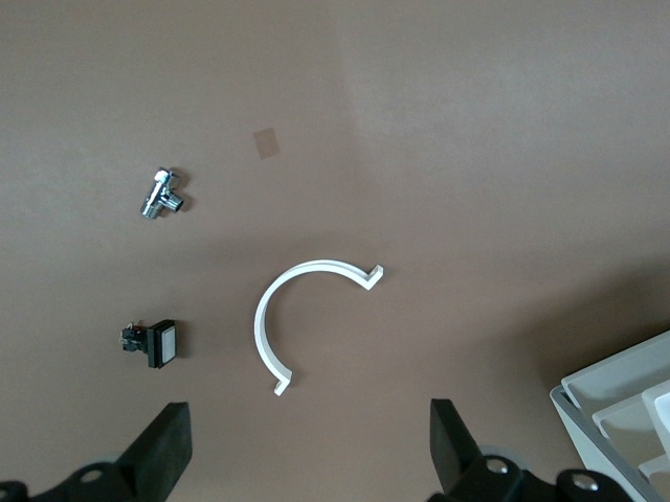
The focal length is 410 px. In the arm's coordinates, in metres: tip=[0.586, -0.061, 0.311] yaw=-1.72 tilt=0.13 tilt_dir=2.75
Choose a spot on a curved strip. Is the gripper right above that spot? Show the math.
Curved strip: pixel (319, 266)
Spot straight below the gripper: (337, 252)
Gap right in the picture ≈ -0.020 m
Gap up in the picture ≈ -0.013 m
Picture right, in the arm's axes = (cos(yaw), sin(yaw)) = (cos(-1.72), sin(-1.72)) = (-0.149, -0.989)
Picture up, in the arm's axes = (-sin(yaw), cos(yaw)) = (0.989, -0.149)
Move = gap right * picture right + gap up * picture up = -0.020 * (-0.149, -0.989) + (-0.013) * (0.989, -0.149) = (-0.010, 0.022) m
Target = tip + move = (0.586, -0.061) + (-0.010, 0.022) = (0.576, -0.039) m
Distance to move = sqrt((-0.010)^2 + 0.022^2) = 0.024 m
Lined up (within 0.02 m)? 0.024 >= 0.02, so no
